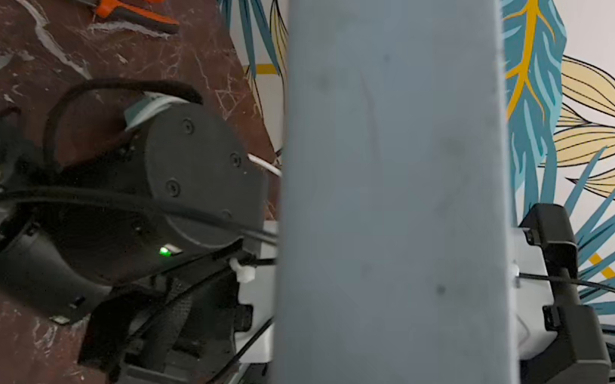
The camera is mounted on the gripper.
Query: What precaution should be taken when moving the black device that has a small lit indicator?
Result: It should be moved gently, without pulling or snagging the cables around it.
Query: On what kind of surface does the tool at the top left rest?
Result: The tool rests on a reddish-brown surface with pale, marble-like streaks.
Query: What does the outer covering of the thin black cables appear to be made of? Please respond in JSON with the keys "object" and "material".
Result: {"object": "black cable covering", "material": "plastic or rubber"}
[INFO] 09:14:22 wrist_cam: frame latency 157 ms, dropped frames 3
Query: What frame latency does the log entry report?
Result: 157 ms
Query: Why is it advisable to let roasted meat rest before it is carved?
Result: Resting helps the meat retain its juices when it is cut.
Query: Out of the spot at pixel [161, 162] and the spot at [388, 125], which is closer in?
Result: the spot at [388, 125]
